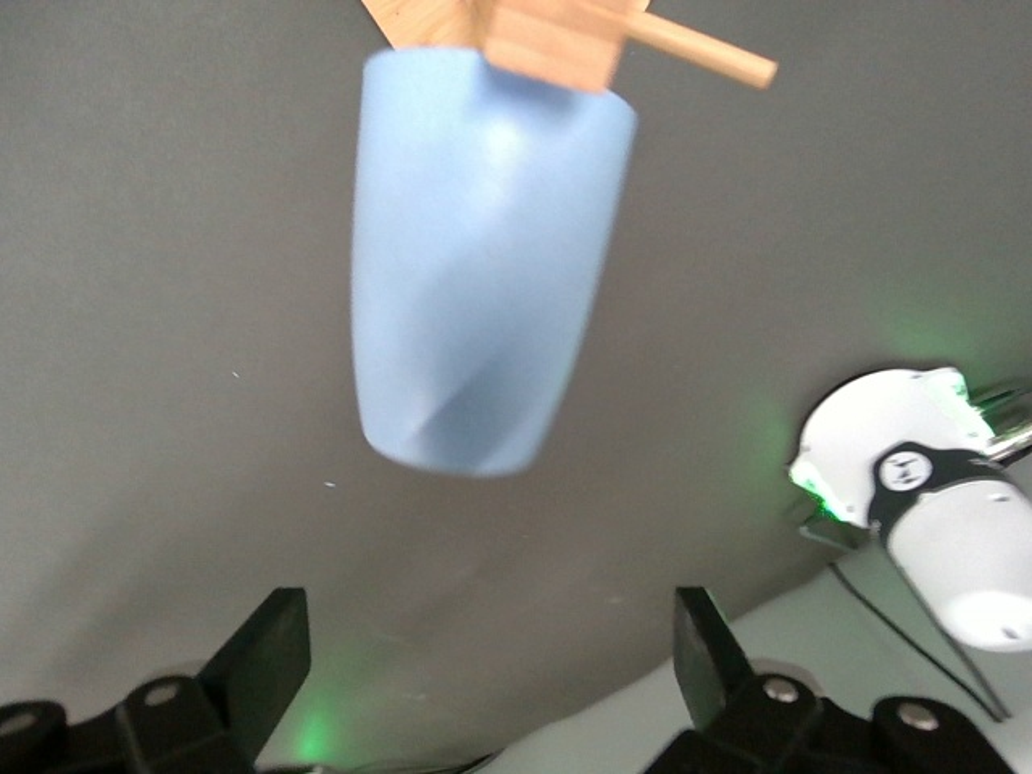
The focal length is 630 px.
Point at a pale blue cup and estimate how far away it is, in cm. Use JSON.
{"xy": [489, 184], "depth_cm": 15.0}
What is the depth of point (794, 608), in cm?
79.0
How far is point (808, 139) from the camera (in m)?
0.47
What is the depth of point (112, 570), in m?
0.68
